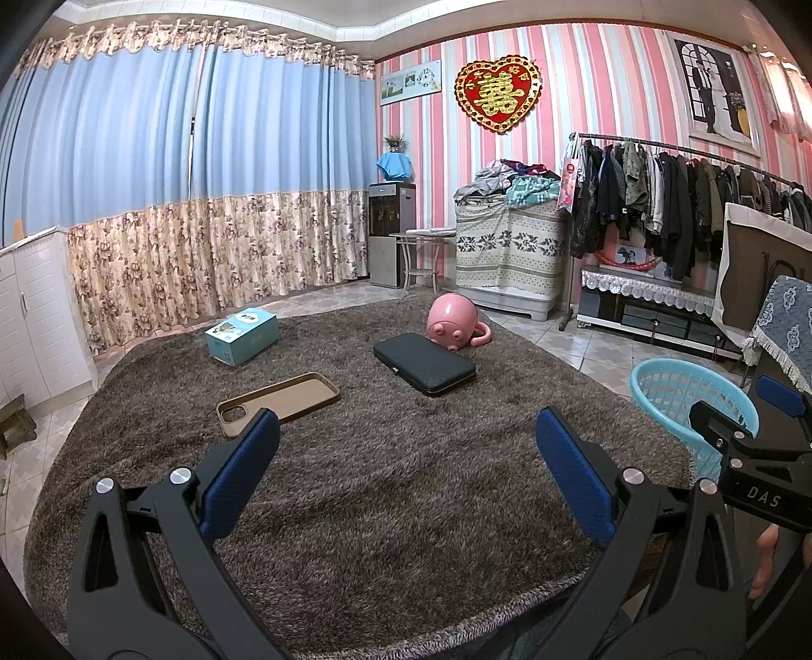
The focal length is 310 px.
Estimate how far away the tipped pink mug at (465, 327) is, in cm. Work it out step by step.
True span ≈ 10.9 cm
Edges: (429, 309), (490, 340)
Span in pixels = sqrt((490 - 429)^2 + (340 - 309)^2) = 68 px
Depth = focal length * true span / span in pixels = 310 * 10.9 / 68 = 49.7 cm
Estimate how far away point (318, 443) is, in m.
0.286
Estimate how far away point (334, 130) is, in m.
2.574
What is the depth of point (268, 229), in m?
2.408
